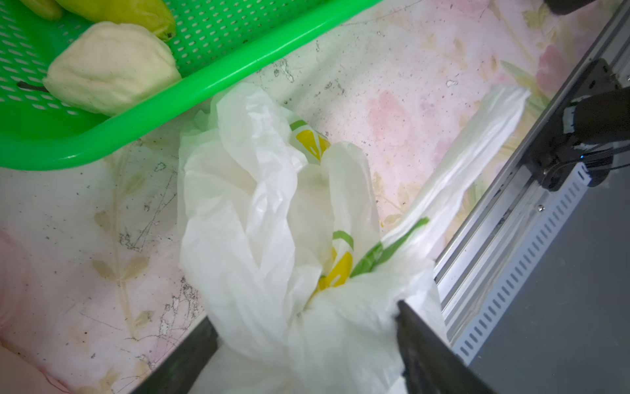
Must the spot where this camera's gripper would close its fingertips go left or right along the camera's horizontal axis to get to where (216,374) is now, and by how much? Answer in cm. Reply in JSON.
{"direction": "left", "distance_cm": 3.4}

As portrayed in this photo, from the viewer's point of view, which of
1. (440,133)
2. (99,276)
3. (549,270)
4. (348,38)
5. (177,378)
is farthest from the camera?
(549,270)

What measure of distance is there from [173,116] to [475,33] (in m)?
0.38

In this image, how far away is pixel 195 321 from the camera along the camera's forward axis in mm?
235

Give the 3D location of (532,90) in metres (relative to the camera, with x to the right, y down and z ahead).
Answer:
(0.319, -0.136, 0.317)

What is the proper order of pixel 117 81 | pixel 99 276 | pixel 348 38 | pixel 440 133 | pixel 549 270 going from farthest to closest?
pixel 549 270 → pixel 440 133 → pixel 348 38 → pixel 99 276 → pixel 117 81

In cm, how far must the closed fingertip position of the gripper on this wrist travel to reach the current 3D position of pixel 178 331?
21.3

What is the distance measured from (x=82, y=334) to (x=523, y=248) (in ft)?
1.78

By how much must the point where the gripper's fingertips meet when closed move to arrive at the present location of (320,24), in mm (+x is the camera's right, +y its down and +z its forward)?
(7, -161, 60)

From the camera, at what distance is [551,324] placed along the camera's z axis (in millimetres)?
333

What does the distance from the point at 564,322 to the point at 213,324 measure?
0.52 metres

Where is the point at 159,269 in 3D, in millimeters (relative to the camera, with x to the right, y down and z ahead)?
(-155, 74, 227)

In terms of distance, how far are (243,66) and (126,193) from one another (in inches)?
6.85

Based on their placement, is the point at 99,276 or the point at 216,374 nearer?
the point at 216,374

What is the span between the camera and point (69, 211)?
0.21m

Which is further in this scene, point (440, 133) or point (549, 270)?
point (549, 270)

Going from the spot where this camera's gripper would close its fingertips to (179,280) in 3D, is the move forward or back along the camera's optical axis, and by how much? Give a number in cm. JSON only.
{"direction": "forward", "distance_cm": 13.6}

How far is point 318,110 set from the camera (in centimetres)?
25.6

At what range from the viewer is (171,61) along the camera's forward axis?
0.18 metres

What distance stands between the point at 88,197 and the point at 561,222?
0.60 m

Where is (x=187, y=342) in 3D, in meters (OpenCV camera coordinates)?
(-0.041, 0.047, 0.073)

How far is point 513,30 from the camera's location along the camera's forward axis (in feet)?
1.01

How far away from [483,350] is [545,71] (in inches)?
15.16

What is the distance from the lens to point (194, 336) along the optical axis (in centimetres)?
7.6

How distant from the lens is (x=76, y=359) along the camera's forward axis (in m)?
0.21

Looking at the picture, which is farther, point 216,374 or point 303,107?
point 303,107

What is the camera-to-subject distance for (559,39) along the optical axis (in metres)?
0.32
